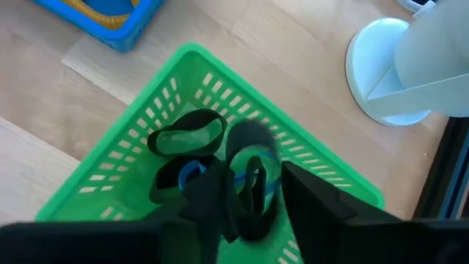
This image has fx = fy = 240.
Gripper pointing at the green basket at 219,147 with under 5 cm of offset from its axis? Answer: Yes
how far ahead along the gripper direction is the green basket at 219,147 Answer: About 1.8 in
